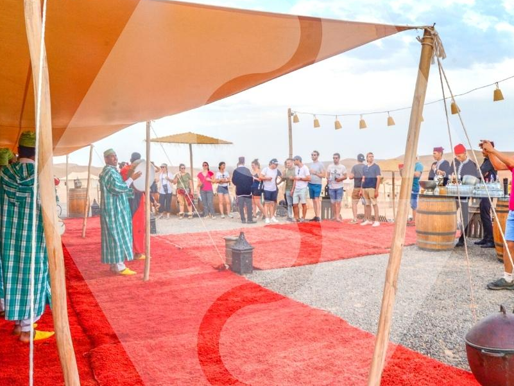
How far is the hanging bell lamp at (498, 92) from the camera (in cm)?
870.3
